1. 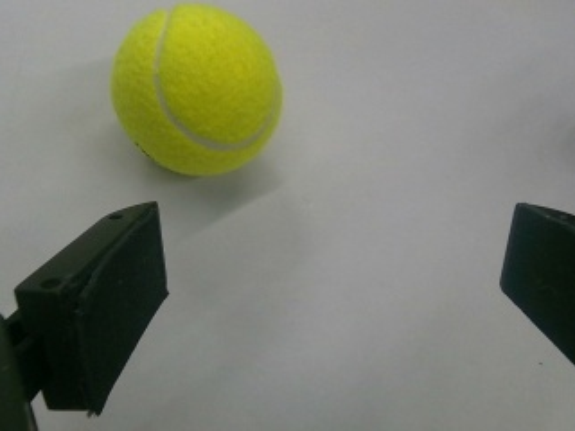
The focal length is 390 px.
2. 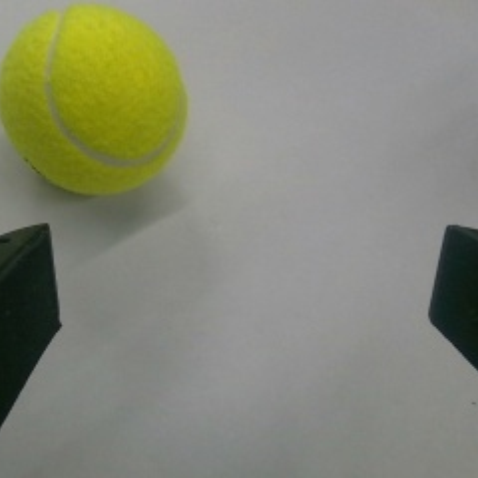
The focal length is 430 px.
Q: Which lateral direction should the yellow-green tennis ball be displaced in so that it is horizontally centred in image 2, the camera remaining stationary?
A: right
